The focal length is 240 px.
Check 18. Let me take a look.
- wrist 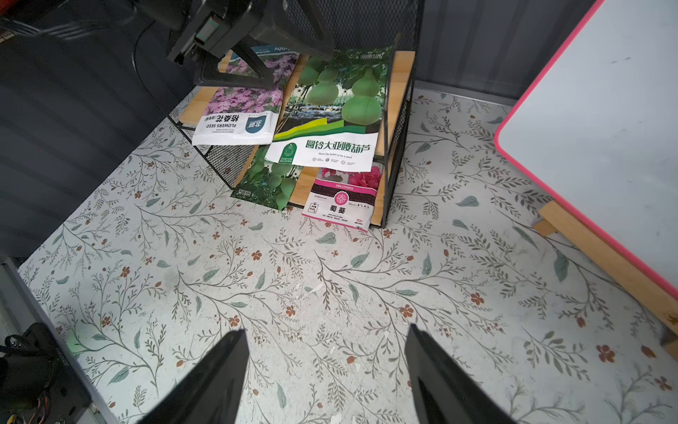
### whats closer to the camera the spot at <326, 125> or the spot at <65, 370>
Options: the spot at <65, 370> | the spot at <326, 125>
the spot at <326, 125>

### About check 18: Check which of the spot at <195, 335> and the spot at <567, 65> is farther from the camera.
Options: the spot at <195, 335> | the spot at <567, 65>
the spot at <195, 335>

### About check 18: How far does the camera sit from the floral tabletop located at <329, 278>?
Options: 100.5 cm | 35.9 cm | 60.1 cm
35.9 cm

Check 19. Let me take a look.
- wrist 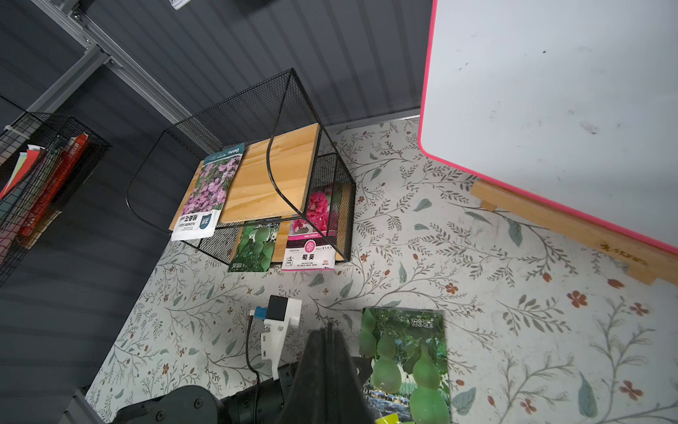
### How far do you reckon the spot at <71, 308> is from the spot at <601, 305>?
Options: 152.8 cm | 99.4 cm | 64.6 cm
99.4 cm

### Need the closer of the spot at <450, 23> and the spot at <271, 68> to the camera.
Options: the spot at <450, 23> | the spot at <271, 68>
the spot at <450, 23>

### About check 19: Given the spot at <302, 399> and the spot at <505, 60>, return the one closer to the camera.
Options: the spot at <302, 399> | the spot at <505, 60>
the spot at <302, 399>

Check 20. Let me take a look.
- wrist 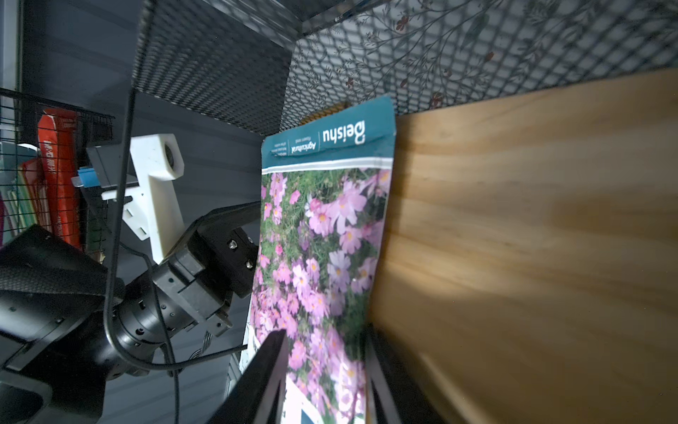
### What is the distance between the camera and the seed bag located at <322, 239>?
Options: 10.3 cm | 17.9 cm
10.3 cm

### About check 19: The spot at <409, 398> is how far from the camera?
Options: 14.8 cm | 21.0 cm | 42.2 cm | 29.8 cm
29.8 cm

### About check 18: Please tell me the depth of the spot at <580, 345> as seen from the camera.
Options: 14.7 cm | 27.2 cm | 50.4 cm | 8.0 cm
27.2 cm

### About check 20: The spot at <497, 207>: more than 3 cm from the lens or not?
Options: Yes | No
Yes

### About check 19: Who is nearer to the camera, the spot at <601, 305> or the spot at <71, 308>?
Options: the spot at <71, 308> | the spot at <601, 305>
the spot at <601, 305>

